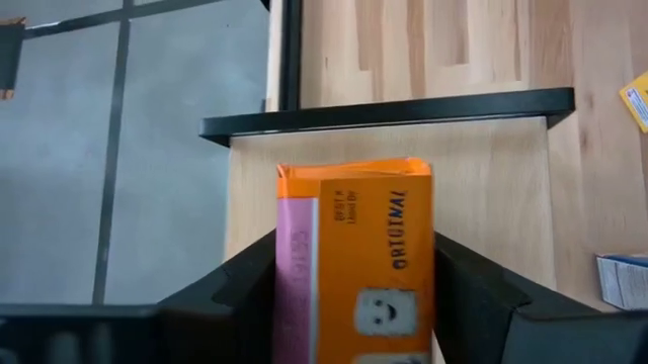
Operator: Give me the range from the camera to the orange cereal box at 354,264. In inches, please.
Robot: 3.0 inches
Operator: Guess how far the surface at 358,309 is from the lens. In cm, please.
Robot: 7.7 centimetres
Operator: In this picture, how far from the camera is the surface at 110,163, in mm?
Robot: 1625 millimetres
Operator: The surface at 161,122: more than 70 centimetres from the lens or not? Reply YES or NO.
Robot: YES
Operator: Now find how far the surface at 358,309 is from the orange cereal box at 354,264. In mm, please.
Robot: 11 millimetres
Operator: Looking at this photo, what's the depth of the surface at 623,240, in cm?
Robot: 27.7 centimetres
